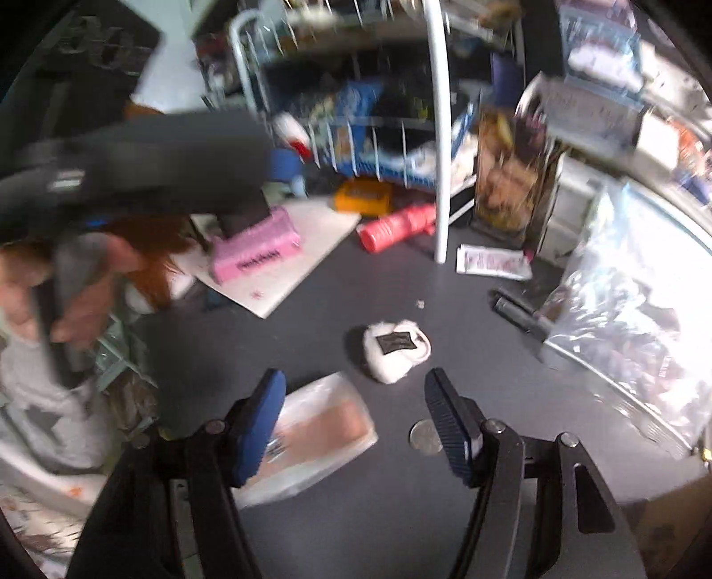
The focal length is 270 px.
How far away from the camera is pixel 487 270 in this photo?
0.863 feet

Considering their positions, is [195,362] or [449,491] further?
[195,362]

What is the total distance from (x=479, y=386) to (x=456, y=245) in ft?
0.58

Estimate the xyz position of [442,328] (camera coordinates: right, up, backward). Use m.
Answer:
(0.076, -0.024, -0.230)

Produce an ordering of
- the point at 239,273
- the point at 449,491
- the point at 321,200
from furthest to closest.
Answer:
the point at 321,200 > the point at 239,273 > the point at 449,491

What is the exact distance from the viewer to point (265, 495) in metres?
0.14

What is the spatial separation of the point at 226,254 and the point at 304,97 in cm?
30.1

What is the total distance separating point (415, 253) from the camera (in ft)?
0.99

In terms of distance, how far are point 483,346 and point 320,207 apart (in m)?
0.30

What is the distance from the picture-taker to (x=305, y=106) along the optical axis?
35.7cm

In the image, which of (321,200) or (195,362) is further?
(321,200)

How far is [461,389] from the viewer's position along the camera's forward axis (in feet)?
0.62

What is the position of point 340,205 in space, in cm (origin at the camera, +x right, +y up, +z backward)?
(-2.1, 13.4, -36.4)

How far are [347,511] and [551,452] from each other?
13.8cm

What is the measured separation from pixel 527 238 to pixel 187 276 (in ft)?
1.45

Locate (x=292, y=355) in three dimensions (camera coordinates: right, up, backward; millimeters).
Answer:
(-56, -48, -235)

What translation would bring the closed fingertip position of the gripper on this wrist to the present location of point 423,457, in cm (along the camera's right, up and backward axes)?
(4.5, -6.9, -3.1)

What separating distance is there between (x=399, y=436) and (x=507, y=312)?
0.14 meters

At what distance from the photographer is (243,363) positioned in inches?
9.28

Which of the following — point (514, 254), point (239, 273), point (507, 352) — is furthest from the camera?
point (239, 273)

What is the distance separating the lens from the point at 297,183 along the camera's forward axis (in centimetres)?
41.3

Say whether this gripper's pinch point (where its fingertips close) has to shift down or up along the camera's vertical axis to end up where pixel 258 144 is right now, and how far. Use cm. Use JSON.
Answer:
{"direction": "up", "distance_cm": 7.0}

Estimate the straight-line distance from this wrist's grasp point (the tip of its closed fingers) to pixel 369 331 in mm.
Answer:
82

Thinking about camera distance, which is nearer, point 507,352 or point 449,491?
point 449,491

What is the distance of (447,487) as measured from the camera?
0.14 meters

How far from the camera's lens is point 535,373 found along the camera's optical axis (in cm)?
18.2

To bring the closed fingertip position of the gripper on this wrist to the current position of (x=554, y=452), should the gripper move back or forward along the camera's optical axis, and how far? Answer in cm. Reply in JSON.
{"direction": "back", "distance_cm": 6.8}
